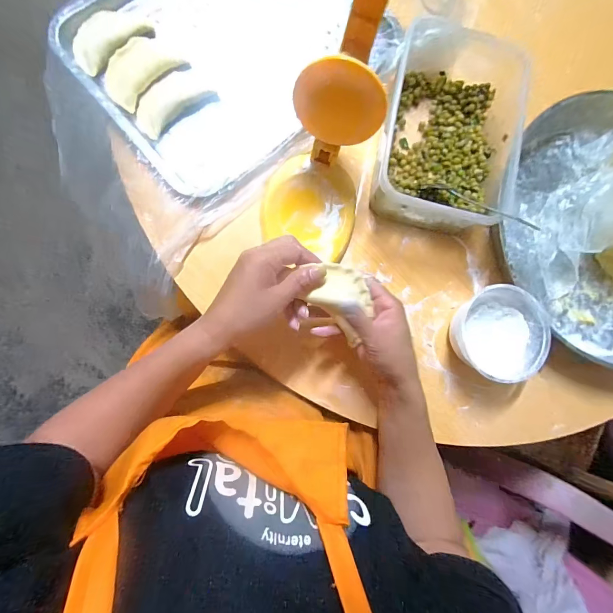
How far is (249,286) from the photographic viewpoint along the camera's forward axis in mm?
303

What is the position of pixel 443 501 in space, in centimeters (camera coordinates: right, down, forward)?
(15.2, 21.6, 36.6)

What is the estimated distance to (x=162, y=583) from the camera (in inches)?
6.88

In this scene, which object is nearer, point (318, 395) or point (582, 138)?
point (318, 395)

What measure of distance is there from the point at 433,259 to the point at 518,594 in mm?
860

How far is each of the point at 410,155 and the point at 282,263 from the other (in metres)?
0.283

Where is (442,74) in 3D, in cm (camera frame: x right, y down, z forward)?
(18.9, -32.1, 46.3)

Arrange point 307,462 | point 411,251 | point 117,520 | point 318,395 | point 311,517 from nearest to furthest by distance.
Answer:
point 117,520
point 311,517
point 307,462
point 318,395
point 411,251

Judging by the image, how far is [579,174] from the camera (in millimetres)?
492

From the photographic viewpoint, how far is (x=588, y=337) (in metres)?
0.473

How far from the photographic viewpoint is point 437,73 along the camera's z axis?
464 mm

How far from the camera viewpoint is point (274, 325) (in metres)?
0.419

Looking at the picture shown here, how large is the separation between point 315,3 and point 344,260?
37.5 centimetres

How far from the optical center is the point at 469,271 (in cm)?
46.5

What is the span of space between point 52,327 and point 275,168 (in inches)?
40.06

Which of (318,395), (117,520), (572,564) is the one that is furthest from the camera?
(572,564)

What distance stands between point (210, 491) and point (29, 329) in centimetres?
115.2

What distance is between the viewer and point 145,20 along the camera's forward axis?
43.7 cm

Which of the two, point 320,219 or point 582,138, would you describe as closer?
point 320,219

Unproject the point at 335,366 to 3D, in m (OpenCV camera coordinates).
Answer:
(0.038, 0.077, 0.420)

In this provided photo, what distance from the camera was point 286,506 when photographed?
0.805ft

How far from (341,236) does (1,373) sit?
1212 millimetres

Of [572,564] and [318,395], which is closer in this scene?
[318,395]
